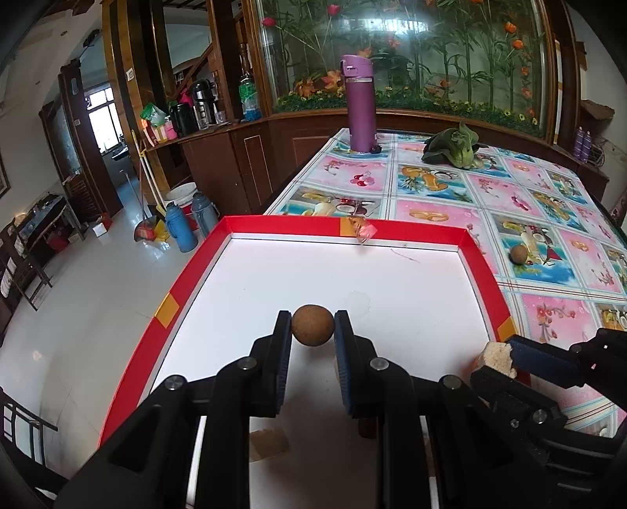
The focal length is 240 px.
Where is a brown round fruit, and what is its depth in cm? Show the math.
Pixel: (312, 322)
Opposite edges: (312, 304), (312, 346)
Size in the image = 346 - 304 = 42 px
Real size ≈ 2.0 cm
Depth = focal length * real size / size in the image = 240 * 2.0 / 42 = 11.4 cm
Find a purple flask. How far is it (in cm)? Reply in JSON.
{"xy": [356, 67], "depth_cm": 36.2}
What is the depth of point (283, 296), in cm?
19.7
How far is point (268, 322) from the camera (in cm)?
17.8
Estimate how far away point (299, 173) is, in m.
0.389
